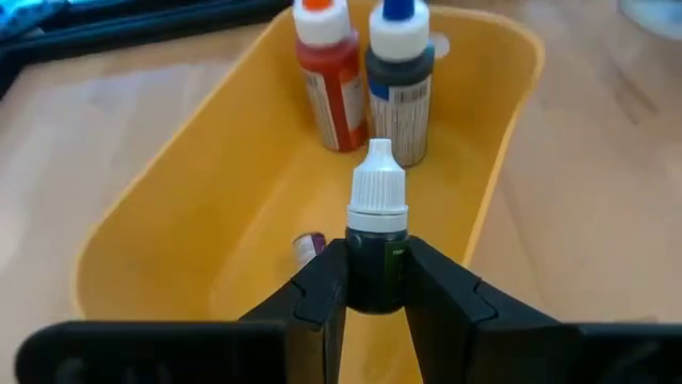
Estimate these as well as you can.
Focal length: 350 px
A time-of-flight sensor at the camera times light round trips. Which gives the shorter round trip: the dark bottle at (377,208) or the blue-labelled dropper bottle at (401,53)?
The dark bottle

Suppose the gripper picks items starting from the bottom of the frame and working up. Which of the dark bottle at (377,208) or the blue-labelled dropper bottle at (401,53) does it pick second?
The blue-labelled dropper bottle

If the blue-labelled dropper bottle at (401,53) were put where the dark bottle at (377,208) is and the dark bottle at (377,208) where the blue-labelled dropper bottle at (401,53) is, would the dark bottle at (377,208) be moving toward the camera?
No

